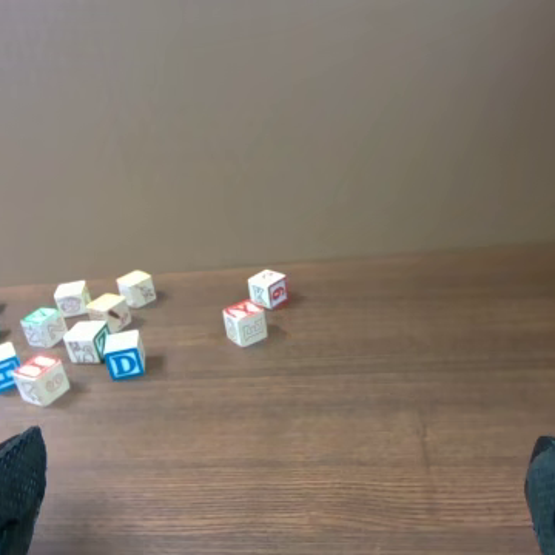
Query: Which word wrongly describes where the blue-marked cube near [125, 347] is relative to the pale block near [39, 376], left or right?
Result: left
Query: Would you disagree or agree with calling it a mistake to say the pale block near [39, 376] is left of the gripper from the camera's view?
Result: disagree
